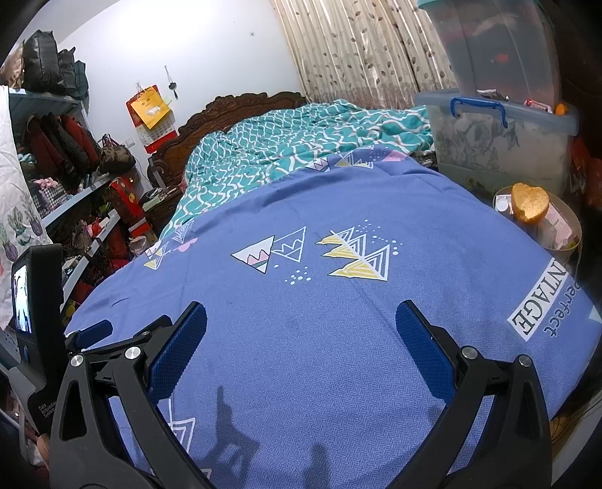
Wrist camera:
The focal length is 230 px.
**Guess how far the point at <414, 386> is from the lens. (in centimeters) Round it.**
15 cm

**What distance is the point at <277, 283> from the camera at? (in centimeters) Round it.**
33 cm

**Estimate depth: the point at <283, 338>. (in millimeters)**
245 mm

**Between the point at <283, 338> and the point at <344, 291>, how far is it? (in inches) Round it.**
4 in

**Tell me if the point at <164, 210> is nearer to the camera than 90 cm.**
no

